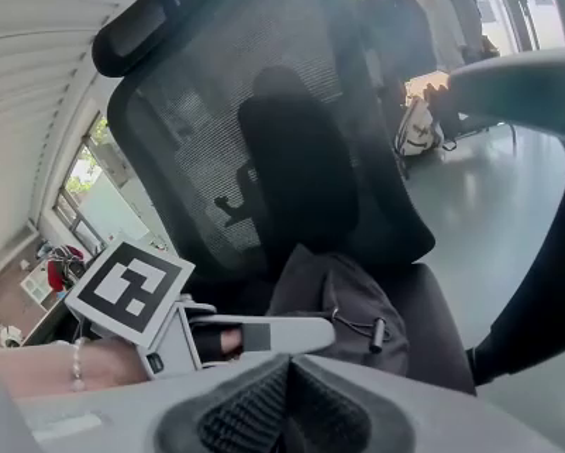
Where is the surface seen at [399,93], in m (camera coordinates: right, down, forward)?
(0.821, -0.965, 1.305)

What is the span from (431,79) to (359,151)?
6.074ft

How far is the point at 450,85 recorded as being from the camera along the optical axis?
4.200 feet

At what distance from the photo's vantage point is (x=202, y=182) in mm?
375

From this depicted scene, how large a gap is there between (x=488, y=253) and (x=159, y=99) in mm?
1334

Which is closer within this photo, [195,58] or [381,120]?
[381,120]

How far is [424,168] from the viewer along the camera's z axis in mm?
1531

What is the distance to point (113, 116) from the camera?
38.9cm

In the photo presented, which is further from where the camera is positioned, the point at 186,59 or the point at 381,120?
the point at 186,59

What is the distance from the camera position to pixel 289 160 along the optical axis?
29.9cm

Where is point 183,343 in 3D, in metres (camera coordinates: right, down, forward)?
(-0.061, 0.070, 0.112)

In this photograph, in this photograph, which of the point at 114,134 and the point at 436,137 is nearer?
the point at 114,134

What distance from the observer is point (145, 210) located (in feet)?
6.600

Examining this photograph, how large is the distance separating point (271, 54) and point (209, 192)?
0.796 feet

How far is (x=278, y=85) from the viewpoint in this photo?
26.6 cm

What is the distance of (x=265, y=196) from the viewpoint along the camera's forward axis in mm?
336

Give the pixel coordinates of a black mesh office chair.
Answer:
(252, 122)

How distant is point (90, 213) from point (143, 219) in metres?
2.451
